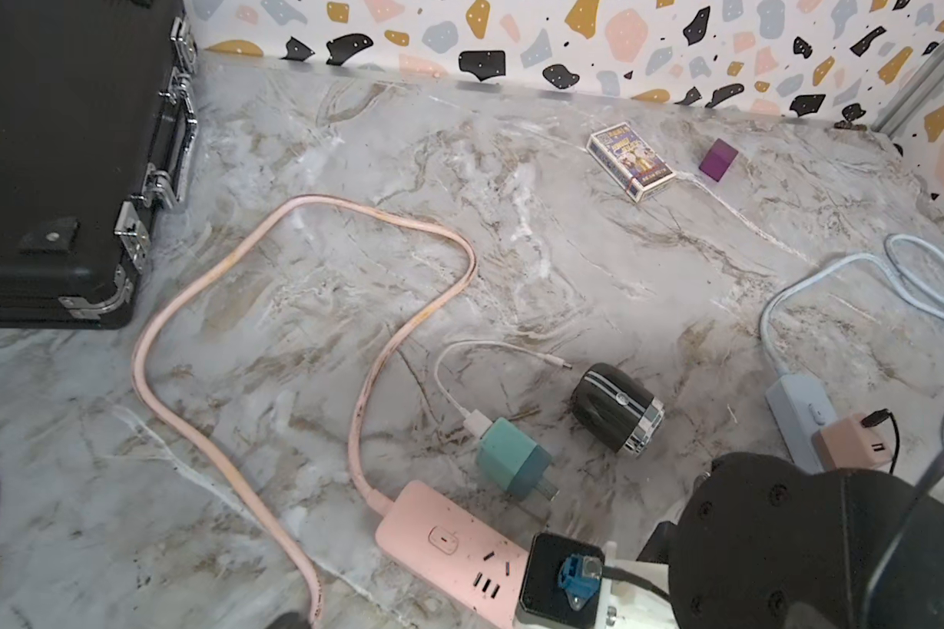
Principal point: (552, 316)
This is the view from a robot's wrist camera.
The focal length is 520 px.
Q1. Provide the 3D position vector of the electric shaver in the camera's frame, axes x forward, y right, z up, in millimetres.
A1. (387, 53, -48)

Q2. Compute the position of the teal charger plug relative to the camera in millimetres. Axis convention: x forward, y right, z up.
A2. (338, -24, -76)

